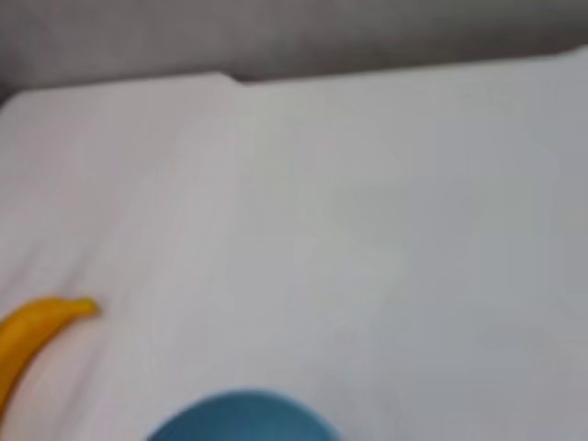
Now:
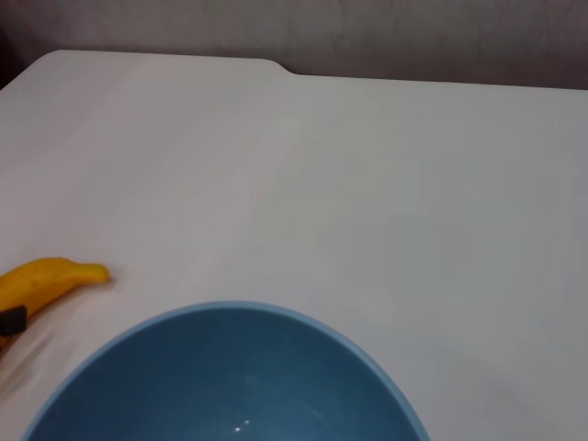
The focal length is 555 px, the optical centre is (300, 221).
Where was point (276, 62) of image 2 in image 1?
[226, 74]
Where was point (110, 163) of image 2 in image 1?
[86, 198]
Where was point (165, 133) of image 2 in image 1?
[133, 161]
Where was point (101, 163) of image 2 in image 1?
[78, 199]
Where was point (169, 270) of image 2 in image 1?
[150, 292]
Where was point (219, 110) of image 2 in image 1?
[179, 132]
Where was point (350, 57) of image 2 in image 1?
[295, 61]
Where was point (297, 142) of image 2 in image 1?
[253, 154]
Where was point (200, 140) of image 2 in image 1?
[165, 163]
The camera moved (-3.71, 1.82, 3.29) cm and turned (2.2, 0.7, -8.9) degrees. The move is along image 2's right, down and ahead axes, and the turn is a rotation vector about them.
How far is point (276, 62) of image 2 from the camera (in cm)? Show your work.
In image 1: (226, 74)
Lens distortion: small
Without the rotation = (226, 74) rotated by (-2.2, -0.7, 8.9) degrees = (242, 86)
Disparity in x = 242 - 276 = -34 px
Pixels from centre = 242 - 300 = -58 px
Depth = (focal length · move right - pixels from centre · move ahead) / disparity = (555 · (-3.71) - (-58) · 3.29) / (-34) = (-2059.05 - (-190.82)) / (-34) = -1868.23 / (-34) = 54.9 cm
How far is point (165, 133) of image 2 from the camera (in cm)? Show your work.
In image 1: (133, 161)
Lens distortion: small
Without the rotation = (133, 161) rotated by (-2.2, -0.7, 8.9) degrees = (136, 157)
Disparity in x = 136 - 165 = -29 px
Pixels from centre = 136 - 300 = -164 px
Depth = (focal length · move right - pixels from centre · move ahead) / disparity = (555 · (-3.71) - (-164) · 3.29) / (-29) = (-2059.05 - (-539.56)) / (-29) = -1519.49 / (-29) = 52.4 cm
